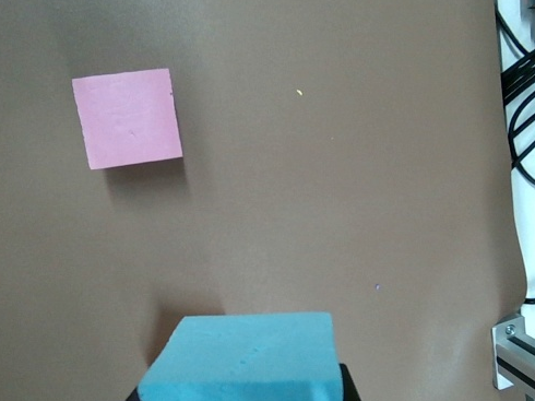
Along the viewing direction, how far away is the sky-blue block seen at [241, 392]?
About 117 millimeters
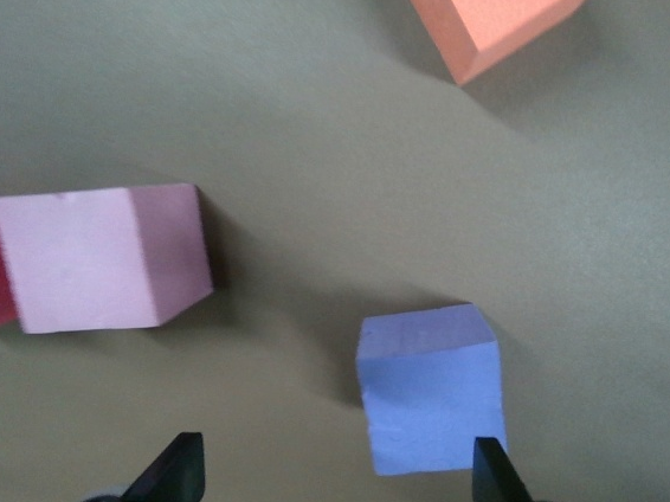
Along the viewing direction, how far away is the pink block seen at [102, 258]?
About 189 millimeters
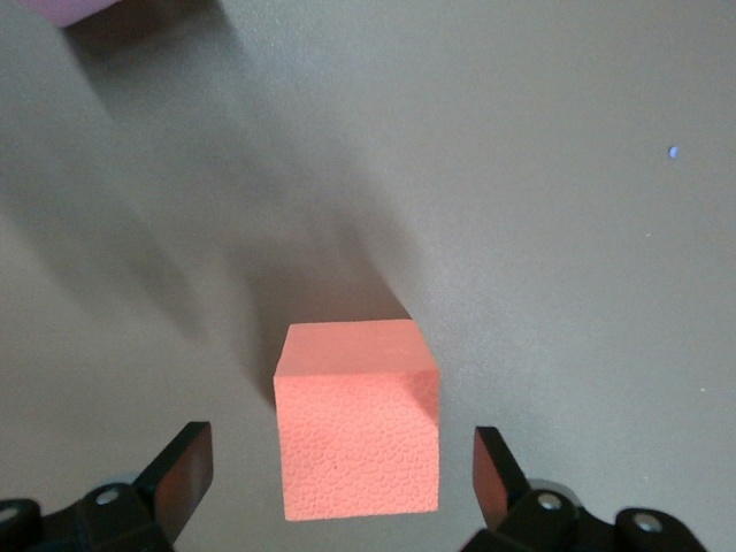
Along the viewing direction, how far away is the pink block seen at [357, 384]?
About 154 millimeters
